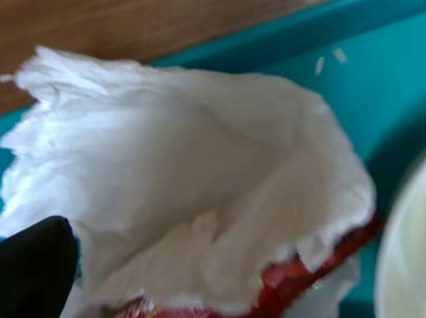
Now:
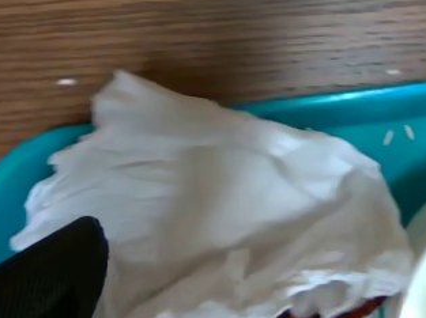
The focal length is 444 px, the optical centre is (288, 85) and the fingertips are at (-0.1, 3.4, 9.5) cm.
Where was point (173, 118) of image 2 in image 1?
[99, 82]
